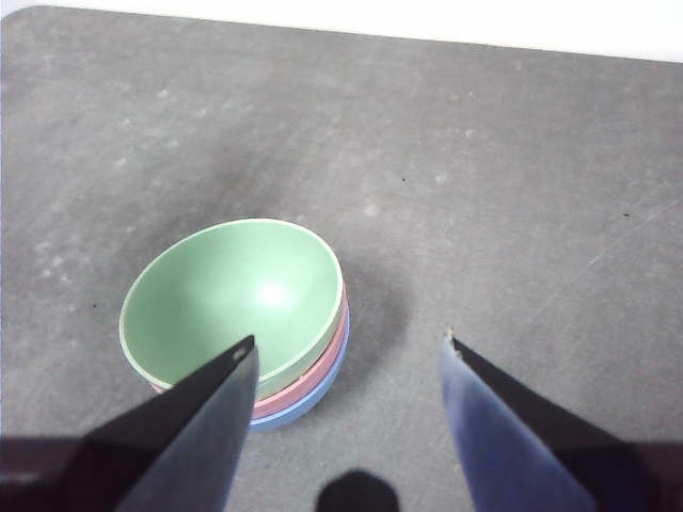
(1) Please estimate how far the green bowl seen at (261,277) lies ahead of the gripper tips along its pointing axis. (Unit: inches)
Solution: 10.2 in or so.
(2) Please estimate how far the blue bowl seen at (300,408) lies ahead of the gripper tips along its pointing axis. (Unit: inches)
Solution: 6.1 in or so.
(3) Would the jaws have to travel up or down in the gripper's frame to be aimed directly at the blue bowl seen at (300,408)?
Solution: You'd move down.
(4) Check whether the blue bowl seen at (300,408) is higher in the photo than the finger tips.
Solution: No.
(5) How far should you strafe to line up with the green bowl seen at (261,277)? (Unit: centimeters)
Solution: Roughly 7.4 cm to the left.
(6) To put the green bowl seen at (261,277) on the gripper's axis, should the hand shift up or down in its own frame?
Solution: Go down.
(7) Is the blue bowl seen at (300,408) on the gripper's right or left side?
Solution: It's left for the blue bowl seen at (300,408).
